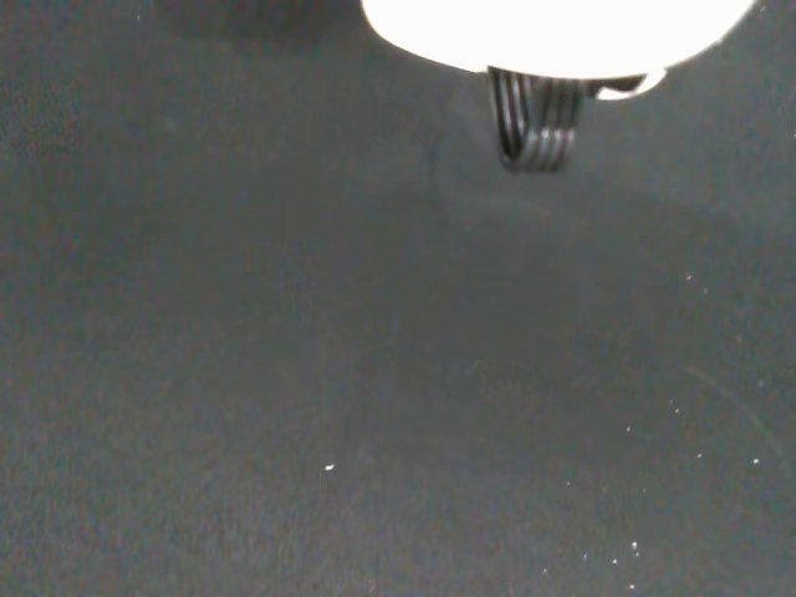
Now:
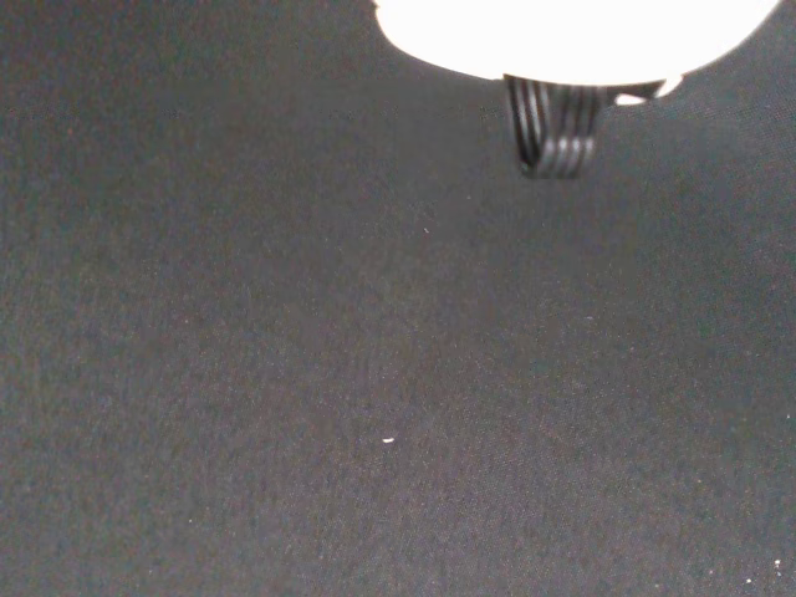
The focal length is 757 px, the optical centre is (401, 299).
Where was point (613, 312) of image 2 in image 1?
[493, 356]
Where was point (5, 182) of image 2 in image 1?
[23, 282]
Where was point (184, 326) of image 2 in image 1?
[165, 386]
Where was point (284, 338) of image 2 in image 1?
[244, 391]
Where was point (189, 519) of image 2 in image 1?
[169, 545]
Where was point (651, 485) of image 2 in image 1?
[532, 489]
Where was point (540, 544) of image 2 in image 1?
[451, 543]
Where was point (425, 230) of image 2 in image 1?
[350, 302]
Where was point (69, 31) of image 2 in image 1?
[76, 169]
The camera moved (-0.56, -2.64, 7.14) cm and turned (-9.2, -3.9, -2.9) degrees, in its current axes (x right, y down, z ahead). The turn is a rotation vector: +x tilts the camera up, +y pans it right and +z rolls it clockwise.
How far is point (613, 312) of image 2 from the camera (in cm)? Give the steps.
Match in image 1: (493, 356)
Lens distortion: small
Corrected for the turn = (493, 356) rotated by (9.2, 3.9, 2.9) degrees = (546, 240)
Shift in y = 240 - 312 = -72 px
Pixels from centre = 240 - 299 = -59 px
Depth = (focal length * move down - pixels from centre * move ahead) / shift = (757 * (-2.64) - (-59) * 7.14) / (-72) = (-1998.48 - (-421.26)) / (-72) = -1577.22 / (-72) = 21.9 cm
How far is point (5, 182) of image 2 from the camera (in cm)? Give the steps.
Match in image 1: (23, 282)
Lens distortion: small
Corrected for the turn = (23, 282) rotated by (9.2, 3.9, 2.9) degrees = (84, 144)
Shift in x = 84 - 5 = 79 px
Pixels from centre = 84 - 401 = -317 px
Depth = (focal length * move right - pixels from centre * move ahead) / shift = (757 * (-0.56) - (-317) * 7.14) / 79 = (-423.92 - (-2263.38)) / 79 = 1839.46 / 79 = 23.3 cm
